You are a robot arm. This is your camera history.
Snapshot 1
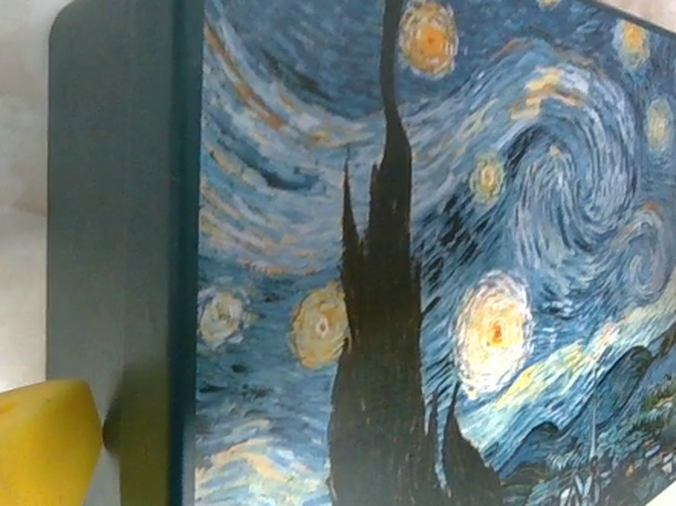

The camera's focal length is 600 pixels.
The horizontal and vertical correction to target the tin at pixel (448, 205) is 8 millimeters to the right and 26 millimeters up.
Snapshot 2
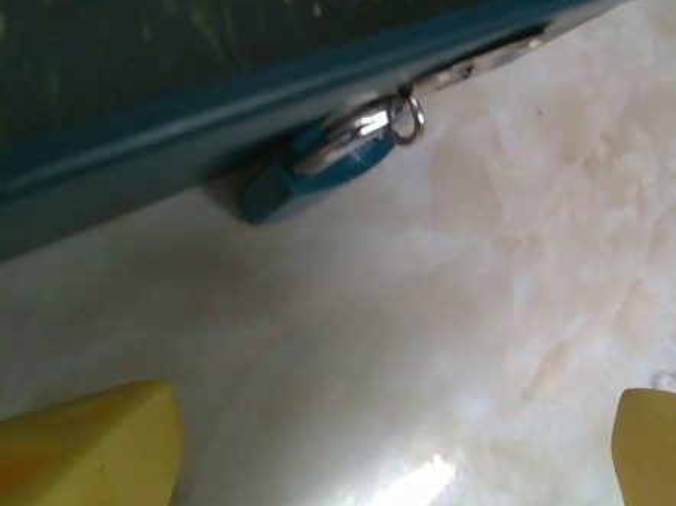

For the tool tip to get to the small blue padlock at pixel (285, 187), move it 19 millimeters to the left, 30 millimeters up and 20 millimeters forward.
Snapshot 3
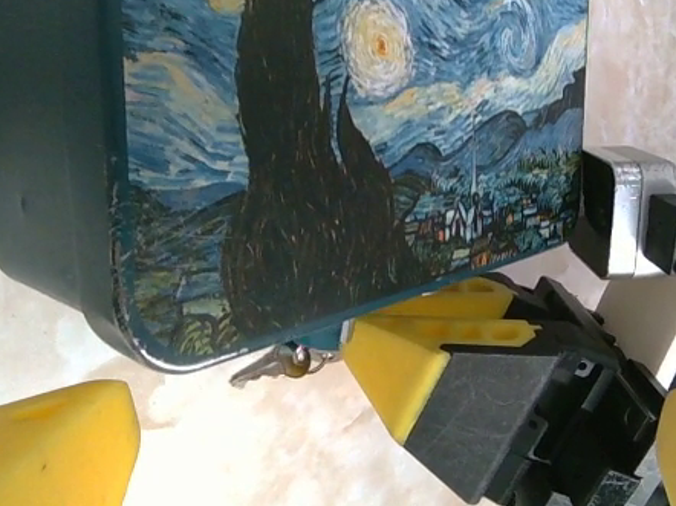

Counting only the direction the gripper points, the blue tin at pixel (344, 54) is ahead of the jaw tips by 58 millimeters.
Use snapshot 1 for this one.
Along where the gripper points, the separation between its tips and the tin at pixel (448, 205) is 21 millimeters.
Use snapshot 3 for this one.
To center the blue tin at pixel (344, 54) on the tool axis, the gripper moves 12 millimeters to the left and 43 millimeters up.
